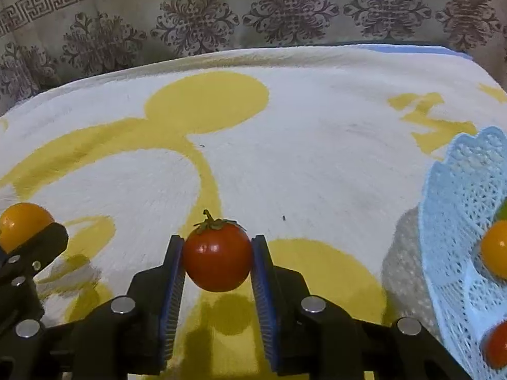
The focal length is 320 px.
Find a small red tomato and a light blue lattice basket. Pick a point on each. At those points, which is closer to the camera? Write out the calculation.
Small red tomato: pixel (217, 248), depth ~ 11.1 cm
Light blue lattice basket: pixel (466, 188), depth ~ 16.7 cm
Compare the depths: 11.1 < 16.7
Closer to the camera: small red tomato
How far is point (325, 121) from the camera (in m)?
0.291
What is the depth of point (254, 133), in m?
0.305
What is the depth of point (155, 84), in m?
0.424
